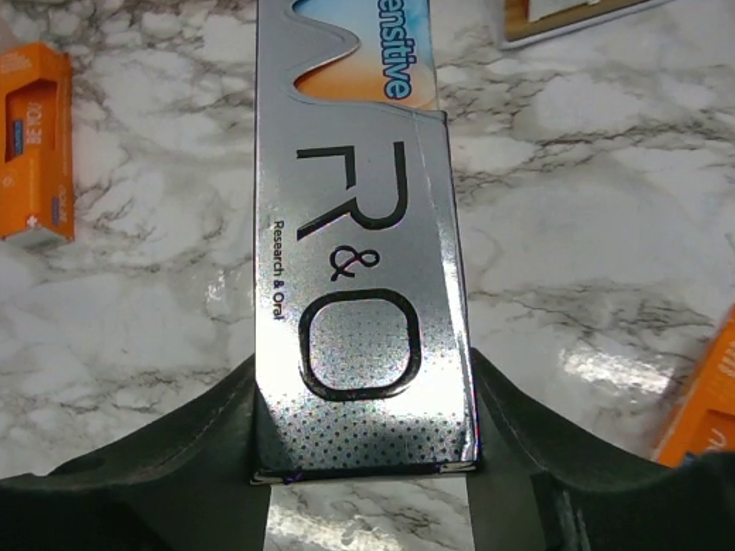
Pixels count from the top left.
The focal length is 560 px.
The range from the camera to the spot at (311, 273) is 12.6 cm.
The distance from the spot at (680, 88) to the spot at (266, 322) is 33.0 cm.
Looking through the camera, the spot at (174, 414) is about 10.0 cm away.
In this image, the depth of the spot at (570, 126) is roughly 34.7 cm.
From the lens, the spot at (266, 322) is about 12.4 cm away.
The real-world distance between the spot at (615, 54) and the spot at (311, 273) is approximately 32.0 cm.
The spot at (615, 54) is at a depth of 35.3 cm.
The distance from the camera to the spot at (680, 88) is 33.7 cm.
